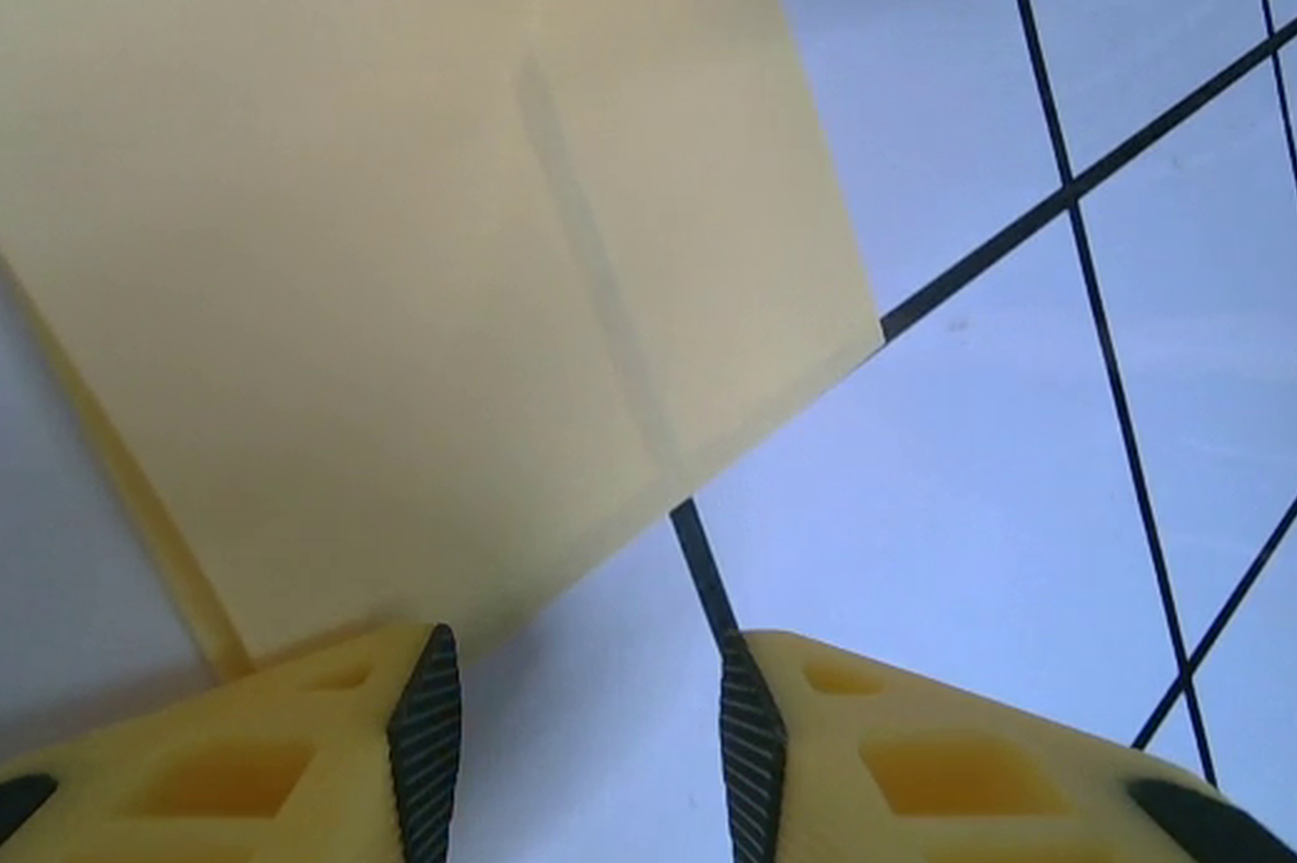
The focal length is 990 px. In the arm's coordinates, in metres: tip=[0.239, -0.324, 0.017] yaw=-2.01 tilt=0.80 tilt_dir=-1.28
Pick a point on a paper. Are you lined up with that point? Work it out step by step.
Paper: at (387, 153)
Going straight down, the gripper lands at: (521, 645)
Gap right in the picture ≈ -0.017 m
Gap up in the picture ≈ 0.050 m
Picture right, in the arm's axes = (cos(yaw), sin(yaw)) = (cos(-2.01), sin(-2.01)) = (-0.425, -0.905)
Picture up, in the arm's axes = (-sin(yaw), cos(yaw)) = (0.905, -0.425)
Move = gap right × picture right + gap up × picture up = -0.017 × (-0.425, -0.905) + 0.050 × (0.905, -0.425) = (0.052, -0.006) m
Goal = tip + move = (0.239, -0.324) + (0.052, -0.006) = (0.291, -0.330) m
Distance to move = √(0.052² + (-0.006)²) = 0.052 m
Lined up (within 0.02 m)? 0.052 ≥ 0.02, so no
